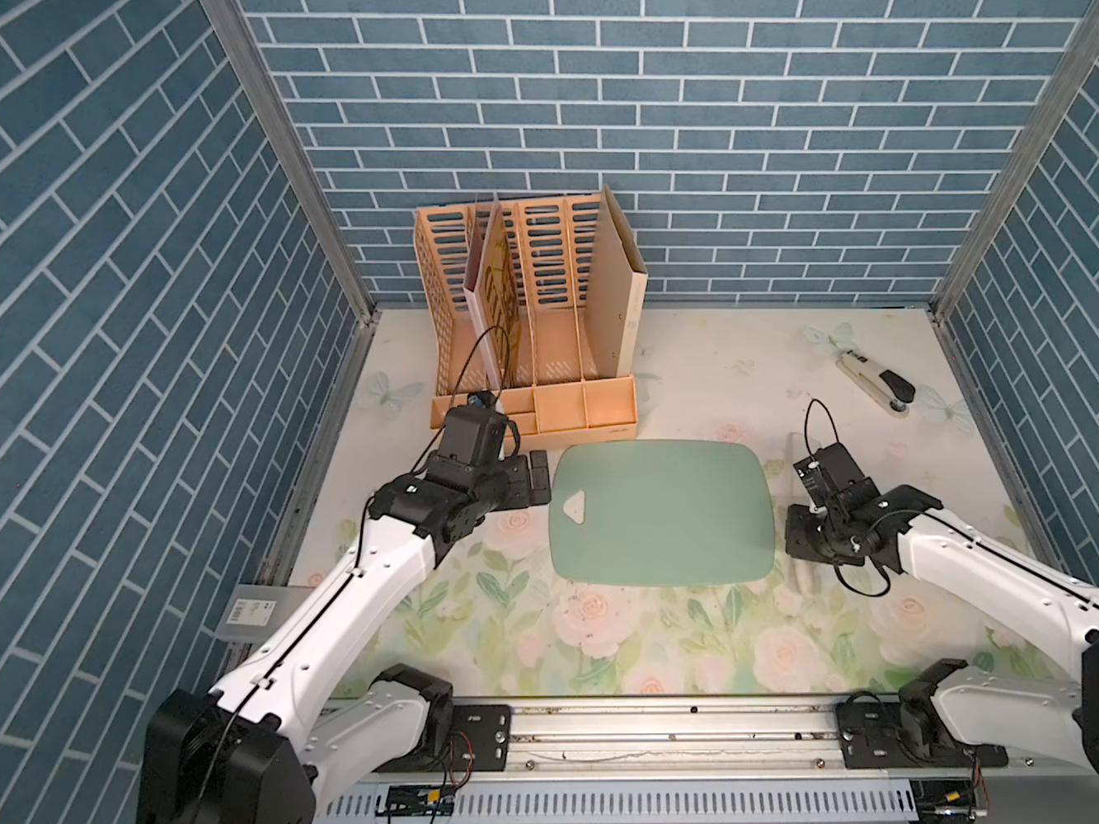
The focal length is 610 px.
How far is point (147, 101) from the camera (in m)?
0.705
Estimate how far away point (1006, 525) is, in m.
0.955
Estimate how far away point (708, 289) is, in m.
1.256
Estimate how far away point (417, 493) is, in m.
0.574
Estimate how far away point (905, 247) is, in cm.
117.0
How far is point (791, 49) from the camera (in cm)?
88.2
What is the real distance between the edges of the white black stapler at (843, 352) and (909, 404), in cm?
14.7
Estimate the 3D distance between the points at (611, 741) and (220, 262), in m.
0.822
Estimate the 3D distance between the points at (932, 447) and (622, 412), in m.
0.534
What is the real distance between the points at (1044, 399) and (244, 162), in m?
1.291
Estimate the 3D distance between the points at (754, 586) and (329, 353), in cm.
86.6
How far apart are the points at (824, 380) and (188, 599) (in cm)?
102.6
